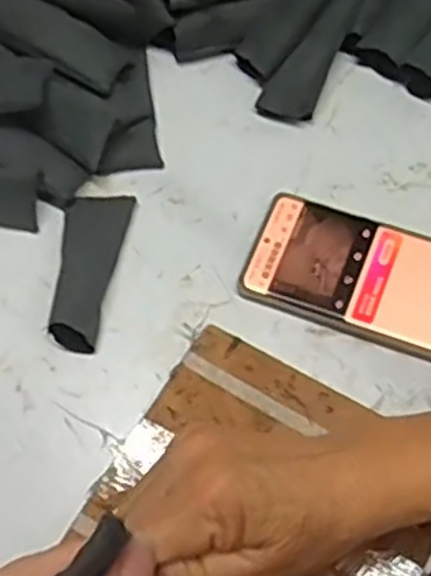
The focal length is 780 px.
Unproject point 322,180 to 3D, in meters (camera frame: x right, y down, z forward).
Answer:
(0.072, -0.071, 0.521)

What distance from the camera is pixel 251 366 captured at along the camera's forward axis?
1.507 feet

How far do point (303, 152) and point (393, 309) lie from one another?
13.3cm

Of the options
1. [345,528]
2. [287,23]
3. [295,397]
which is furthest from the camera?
[287,23]

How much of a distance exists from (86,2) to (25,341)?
229mm

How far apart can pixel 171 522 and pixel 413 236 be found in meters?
0.280

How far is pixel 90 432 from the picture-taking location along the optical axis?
0.464 m

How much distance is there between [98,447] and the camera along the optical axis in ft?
1.508

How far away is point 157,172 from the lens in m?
0.535

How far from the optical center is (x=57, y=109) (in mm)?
517

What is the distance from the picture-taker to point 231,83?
56.1 cm

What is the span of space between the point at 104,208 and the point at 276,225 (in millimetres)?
113

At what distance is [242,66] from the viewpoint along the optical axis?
562mm

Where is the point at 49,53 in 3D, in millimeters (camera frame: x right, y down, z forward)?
(-105, -151, 535)

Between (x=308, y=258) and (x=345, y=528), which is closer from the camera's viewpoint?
(x=345, y=528)

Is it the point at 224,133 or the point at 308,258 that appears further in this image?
the point at 224,133

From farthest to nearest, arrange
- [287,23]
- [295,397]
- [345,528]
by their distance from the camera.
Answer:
[287,23], [295,397], [345,528]

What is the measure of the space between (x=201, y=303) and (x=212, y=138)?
0.124 m

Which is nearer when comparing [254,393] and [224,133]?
[254,393]

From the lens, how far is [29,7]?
1.739 feet

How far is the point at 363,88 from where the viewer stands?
0.547 meters

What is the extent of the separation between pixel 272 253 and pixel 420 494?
0.219 m

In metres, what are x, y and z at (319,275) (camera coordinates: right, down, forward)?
(0.065, -0.008, 0.477)
